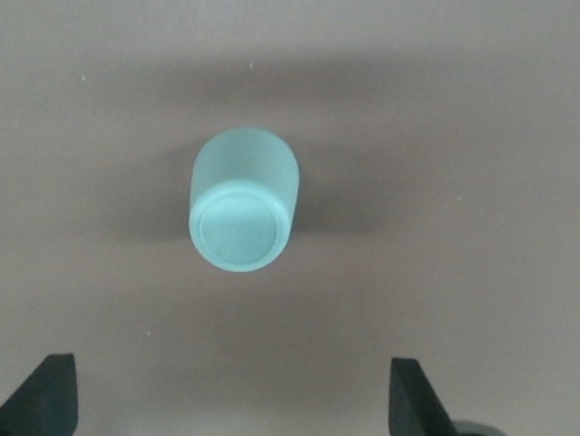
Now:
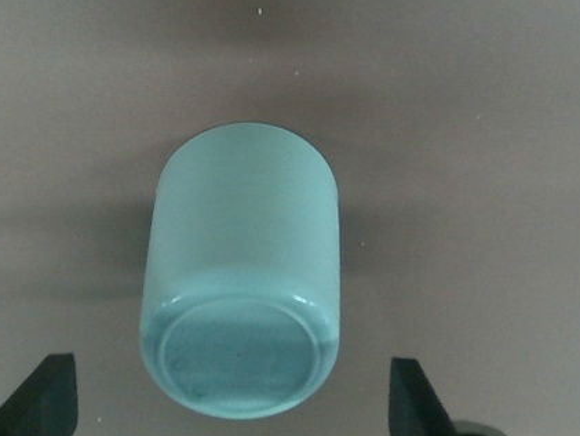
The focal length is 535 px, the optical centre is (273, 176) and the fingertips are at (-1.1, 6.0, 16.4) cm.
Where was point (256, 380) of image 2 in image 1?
[248, 244]
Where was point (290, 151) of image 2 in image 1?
[269, 138]
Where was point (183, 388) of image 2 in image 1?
[210, 248]
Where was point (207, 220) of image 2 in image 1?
[224, 168]
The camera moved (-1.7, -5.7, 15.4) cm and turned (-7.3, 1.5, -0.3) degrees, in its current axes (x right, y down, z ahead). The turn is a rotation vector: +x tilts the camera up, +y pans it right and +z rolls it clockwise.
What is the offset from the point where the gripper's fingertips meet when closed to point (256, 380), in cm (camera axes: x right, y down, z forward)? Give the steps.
Match in image 1: (248, 244)
Lens distortion: small
Corrected for the turn = (248, 244) rotated by (7.3, -1.5, 0.3) degrees = (234, 175)
Parallax in y = 175 − 380 = -205 px
Pixels from centre = 175 − 176 = -1 px
Depth = (focal length × move down − pixels from centre × move ahead) ÷ parallax = (535 × (-5.7) − (-1) × 15.4) ÷ (-205) = (-3049.5 − (-15.4)) ÷ (-205) = -3034.1 ÷ (-205) = 14.8 cm
Right of the camera = (x − centre x) × depth ÷ focal length = (256 − 273) × 14.8 ÷ 535 = -0.5 cm
Down from the camera = (y − centre y) × depth ÷ focal length = (380 − 176) × 14.8 ÷ 535 = 5.6 cm
Offset = (right, down, depth) − fingertips = (-0.5, 5.6, 14.8) − (-1.1, 6.0, 16.4) = (0.6, -0.4, -1.6) cm
Is that point where the fingertips would close? yes
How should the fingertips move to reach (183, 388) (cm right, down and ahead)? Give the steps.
Match in image 1: (210, 248)
Lens distortion: small
Corrected for the turn = (210, 248) rotated by (7.3, -1.5, 0.3) degrees = (196, 179)
Parallax in y = 179 − 388 = -209 px
Pixels from centre = 179 − 176 = 3 px
Depth = (focal length × move down − pixels from centre × move ahead) ÷ parallax = (535 × (-5.7) − 3 × 15.4) ÷ (-209) = (-3049.5 − 46.2) ÷ (-209) = -3095.7 ÷ (-209) = 14.8 cm
Right of the camera = (x − centre x) × depth ÷ focal length = (183 − 273) × 14.8 ÷ 535 = -2.5 cm
Down from the camera = (y − centre y) × depth ÷ focal length = (388 − 176) × 14.8 ÷ 535 = 5.9 cm
Offset = (right, down, depth) − fingertips = (-2.5, 5.9, 14.8) − (-1.1, 6.0, 16.4) = (-1.4, -0.1, -1.6) cm
Is that point where the fingertips would close? yes
